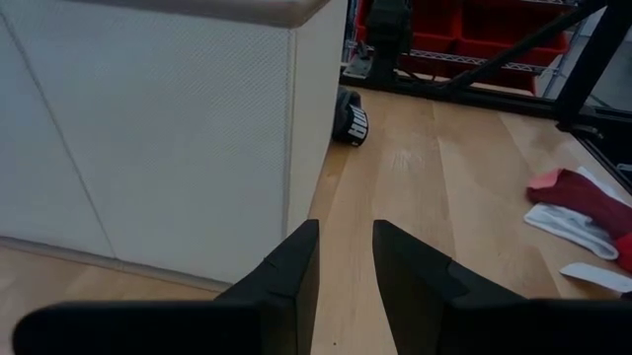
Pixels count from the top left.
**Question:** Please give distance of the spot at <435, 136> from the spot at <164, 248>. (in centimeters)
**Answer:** 42.1 centimeters or so.

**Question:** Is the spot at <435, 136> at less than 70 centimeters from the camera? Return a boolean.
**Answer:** True

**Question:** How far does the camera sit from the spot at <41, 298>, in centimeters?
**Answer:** It's 22.8 centimeters away.

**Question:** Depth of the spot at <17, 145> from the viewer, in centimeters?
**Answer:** 19.9 centimeters, roughly.

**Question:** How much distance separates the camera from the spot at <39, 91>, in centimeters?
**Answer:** Estimated at 17.2 centimeters.

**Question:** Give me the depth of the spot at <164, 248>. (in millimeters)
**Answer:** Roughly 235 millimeters.

